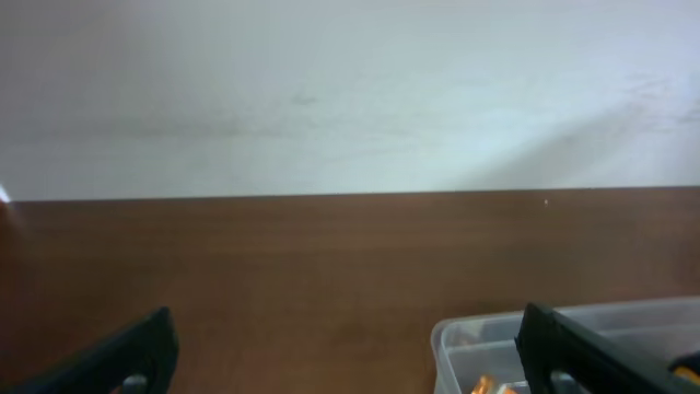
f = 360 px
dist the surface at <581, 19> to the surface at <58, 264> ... 32 in
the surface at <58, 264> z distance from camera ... 19 in
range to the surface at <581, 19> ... 20 in
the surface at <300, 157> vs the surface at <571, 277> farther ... the surface at <300, 157>
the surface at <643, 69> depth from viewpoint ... 22 in
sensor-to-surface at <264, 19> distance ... 19 in
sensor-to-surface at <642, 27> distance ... 21 in
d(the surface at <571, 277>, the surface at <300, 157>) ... 17 in
